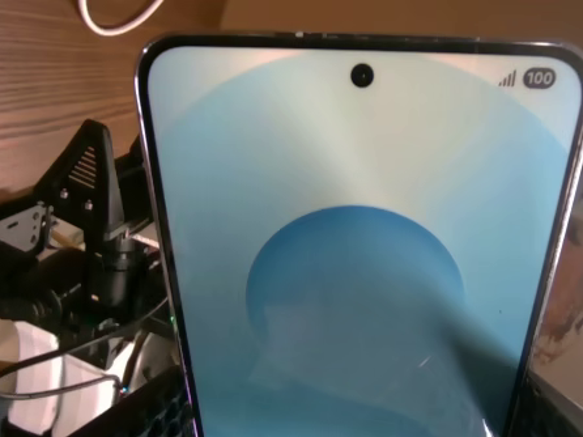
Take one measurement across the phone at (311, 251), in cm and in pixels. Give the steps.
Physical size: about 7.3 cm
Endpoints: (162, 251), (557, 251)
Apparent size = 557 - 162 = 395 px
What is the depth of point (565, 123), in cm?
6.8
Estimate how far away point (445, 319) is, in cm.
8.3
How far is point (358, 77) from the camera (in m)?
0.066
